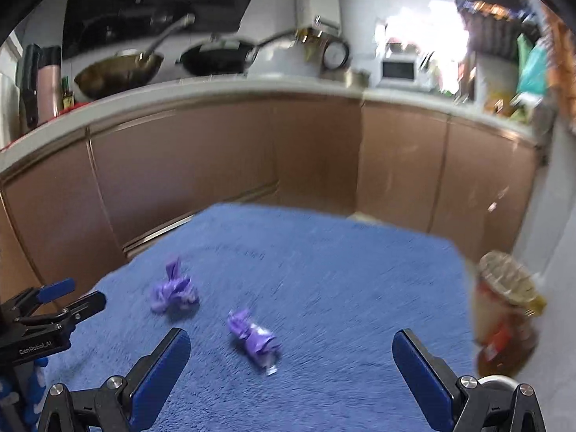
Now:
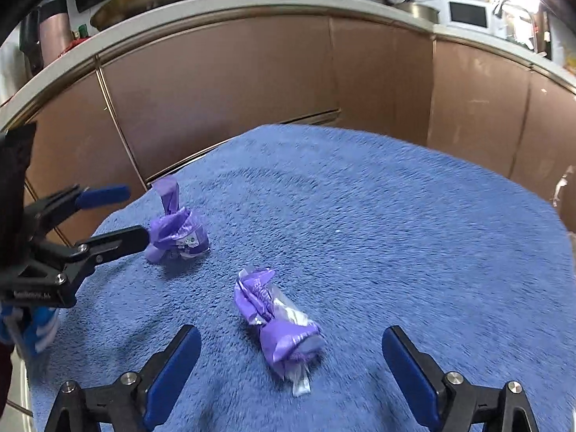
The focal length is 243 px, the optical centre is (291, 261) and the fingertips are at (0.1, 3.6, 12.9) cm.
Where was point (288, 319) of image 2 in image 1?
[259, 333]
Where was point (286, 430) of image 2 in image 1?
[267, 394]
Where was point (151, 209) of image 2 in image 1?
[143, 273]
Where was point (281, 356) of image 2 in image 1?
[259, 349]
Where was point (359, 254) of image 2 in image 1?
[295, 298]
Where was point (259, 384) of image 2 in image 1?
[247, 372]
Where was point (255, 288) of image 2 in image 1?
[240, 319]
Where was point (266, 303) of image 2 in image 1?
[247, 326]
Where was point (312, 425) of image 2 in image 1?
[281, 390]
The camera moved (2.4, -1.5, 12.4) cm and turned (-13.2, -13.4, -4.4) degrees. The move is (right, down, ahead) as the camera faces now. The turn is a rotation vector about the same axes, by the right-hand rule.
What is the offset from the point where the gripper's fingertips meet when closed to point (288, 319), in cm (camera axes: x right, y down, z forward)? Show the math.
In image 1: (259, 333)
Lens distortion: too large to triangulate
Depth by eye ≈ 13.0 cm
Right of the camera = (x − centre x) × depth / focal length = (288 − 291) × 13.0 / 243 = -0.2 cm
Down from the camera = (y − centre y) × depth / focal length = (319 − 261) × 13.0 / 243 = 3.1 cm
Offset = (right, down, depth) − fingertips = (-0.2, 3.1, 13.0) − (0.1, 3.6, 12.9) = (-0.3, -0.5, 0.1) cm
Would closing now pinch that exact spot? yes
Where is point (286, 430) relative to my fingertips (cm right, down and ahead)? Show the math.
In image 1: (267, 394)
Lens distortion: too large to triangulate
Depth by eye ≈ 10.9 cm
Right of the camera ≈ -0.3 cm
Down from the camera ≈ 9.2 cm
Offset = (right, down, depth) − fingertips = (-0.3, 9.2, 10.9) − (0.1, 3.6, 12.9) = (-0.4, 5.6, -2.0) cm
Would closing now pinch that exact spot? no
